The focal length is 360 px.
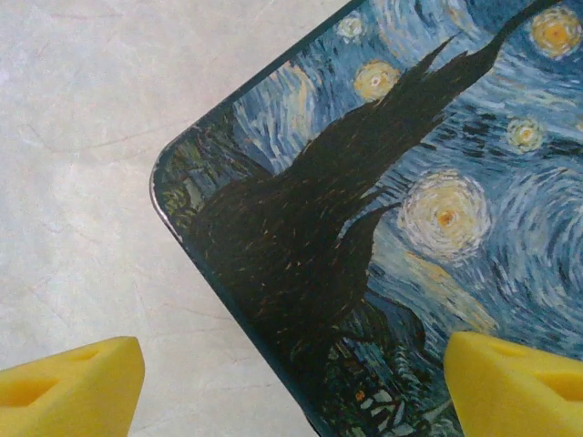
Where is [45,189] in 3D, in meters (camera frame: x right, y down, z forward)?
(-0.121, -0.015, 0.177)

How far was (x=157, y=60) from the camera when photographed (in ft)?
0.573

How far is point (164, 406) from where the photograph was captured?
171 millimetres

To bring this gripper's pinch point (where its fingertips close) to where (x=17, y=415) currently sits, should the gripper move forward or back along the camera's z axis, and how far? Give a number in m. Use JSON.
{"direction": "back", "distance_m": 0.034}

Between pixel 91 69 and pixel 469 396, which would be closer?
pixel 469 396

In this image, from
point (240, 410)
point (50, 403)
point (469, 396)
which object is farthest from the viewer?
point (240, 410)

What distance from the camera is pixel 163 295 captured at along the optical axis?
17.2 cm

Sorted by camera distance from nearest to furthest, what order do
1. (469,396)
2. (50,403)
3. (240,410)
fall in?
1. (50,403)
2. (469,396)
3. (240,410)

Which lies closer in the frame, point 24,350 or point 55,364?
point 55,364

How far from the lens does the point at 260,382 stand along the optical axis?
0.553ft

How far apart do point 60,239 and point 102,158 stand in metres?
0.045

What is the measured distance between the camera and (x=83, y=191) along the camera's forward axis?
0.176 metres

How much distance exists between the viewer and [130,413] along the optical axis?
89 mm

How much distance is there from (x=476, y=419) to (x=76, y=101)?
0.673 feet

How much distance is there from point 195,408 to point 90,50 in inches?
7.22

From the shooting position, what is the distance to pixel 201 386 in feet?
0.558

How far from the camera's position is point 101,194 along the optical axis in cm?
17.5

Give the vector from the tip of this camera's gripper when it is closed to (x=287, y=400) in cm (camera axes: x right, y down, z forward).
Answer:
(-0.1, 5.0, 7.5)

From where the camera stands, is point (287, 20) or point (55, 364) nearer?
point (55, 364)

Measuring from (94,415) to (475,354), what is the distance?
0.271 ft

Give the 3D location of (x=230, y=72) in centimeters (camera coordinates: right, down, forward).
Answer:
(-2.8, -7.1, 17.2)

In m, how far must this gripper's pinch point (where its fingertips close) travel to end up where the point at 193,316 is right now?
0.092

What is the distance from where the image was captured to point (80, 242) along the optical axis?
0.176 metres

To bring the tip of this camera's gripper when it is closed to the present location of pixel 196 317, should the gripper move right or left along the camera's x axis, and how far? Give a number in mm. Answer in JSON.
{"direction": "left", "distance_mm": 45}

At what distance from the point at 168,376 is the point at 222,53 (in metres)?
0.158

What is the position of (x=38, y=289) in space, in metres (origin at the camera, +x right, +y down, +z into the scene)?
(-0.124, 0.035, 0.177)
